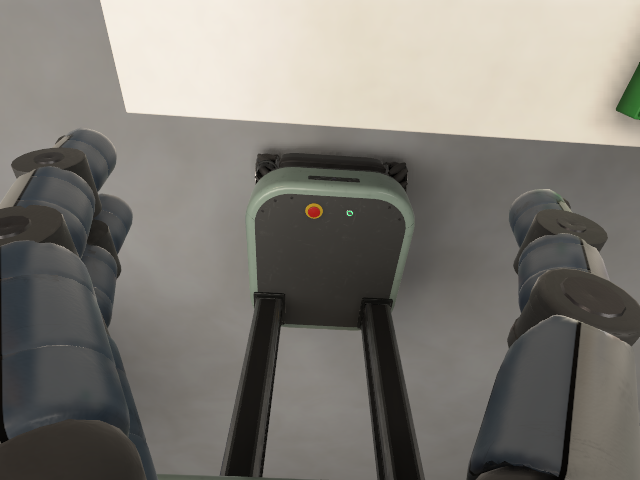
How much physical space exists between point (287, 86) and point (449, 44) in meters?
0.15

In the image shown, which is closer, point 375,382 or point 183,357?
point 375,382

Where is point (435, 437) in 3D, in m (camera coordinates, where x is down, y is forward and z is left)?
(1.184, 2.213, -0.692)

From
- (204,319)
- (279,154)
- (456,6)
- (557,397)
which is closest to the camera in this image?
(557,397)

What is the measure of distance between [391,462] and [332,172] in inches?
28.36

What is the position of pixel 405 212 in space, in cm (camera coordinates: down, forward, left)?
(-7.5, 101.1, -23.4)

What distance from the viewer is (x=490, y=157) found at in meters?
1.19

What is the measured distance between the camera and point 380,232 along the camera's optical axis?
3.440 feet

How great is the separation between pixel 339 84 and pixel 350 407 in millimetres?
1998

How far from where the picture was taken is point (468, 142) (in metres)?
1.16

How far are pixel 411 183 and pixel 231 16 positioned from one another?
3.285 ft

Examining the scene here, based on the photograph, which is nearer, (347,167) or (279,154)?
(347,167)

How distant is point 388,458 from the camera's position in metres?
0.80

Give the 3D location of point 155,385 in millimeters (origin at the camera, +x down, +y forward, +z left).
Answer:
(760, 1928, 859)

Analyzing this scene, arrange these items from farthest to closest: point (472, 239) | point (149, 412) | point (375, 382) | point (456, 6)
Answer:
point (149, 412) > point (472, 239) > point (375, 382) > point (456, 6)

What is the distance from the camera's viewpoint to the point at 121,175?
123.7cm

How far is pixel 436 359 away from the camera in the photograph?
178.6 cm

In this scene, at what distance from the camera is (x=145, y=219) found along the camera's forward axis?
1.34m

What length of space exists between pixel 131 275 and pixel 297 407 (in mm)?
1146

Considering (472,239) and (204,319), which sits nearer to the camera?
(472,239)

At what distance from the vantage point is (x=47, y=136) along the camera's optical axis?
3.811ft

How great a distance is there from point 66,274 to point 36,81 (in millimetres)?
1352

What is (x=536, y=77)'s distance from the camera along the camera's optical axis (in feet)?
1.14
